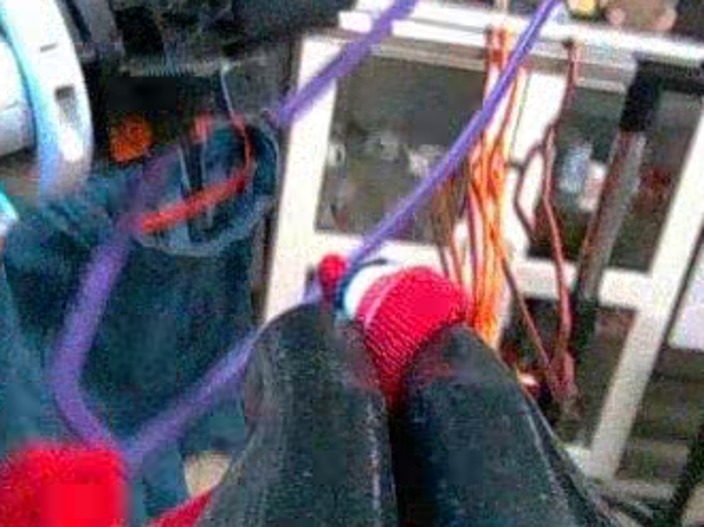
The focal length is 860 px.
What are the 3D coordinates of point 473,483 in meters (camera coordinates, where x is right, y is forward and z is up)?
(0.009, 0.066, -0.017)

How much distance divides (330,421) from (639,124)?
73.2 cm

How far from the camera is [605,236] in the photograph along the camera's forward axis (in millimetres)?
770

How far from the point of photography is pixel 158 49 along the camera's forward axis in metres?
0.221

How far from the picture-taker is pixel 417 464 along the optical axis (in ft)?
0.237

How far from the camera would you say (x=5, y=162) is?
7.83 inches

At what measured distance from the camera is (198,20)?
228 millimetres

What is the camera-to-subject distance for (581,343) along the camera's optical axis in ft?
2.572

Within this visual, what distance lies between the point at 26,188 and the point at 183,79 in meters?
0.048

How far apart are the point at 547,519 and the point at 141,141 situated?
0.187 meters

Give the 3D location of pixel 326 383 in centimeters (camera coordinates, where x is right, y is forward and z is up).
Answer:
(-0.2, 7.3, -1.0)

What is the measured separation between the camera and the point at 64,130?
0.644ft

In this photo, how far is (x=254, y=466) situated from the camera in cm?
6.6

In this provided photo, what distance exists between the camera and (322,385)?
73mm

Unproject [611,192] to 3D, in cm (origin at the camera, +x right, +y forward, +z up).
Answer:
(22.4, 76.4, 6.3)
